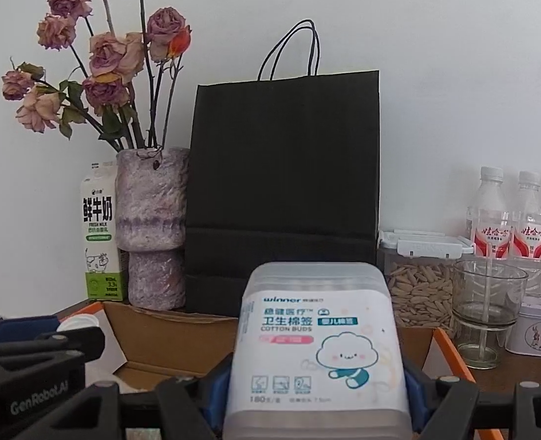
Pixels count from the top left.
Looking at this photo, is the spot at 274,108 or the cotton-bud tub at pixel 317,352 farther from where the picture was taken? The spot at 274,108
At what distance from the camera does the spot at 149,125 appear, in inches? 20.6 in
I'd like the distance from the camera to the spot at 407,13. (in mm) 474 mm
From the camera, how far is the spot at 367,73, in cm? 39.4 cm
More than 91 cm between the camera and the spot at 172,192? No
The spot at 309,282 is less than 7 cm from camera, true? No
